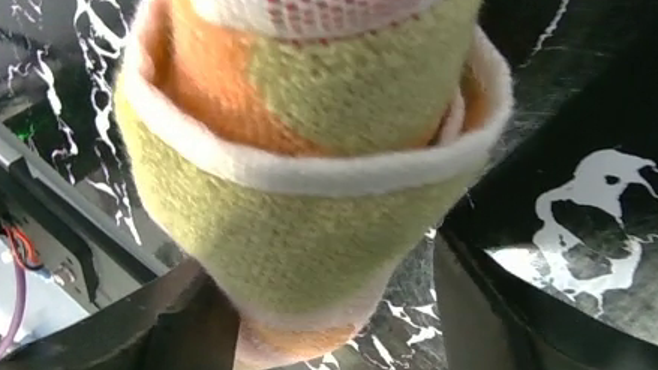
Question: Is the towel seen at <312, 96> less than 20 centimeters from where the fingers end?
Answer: Yes

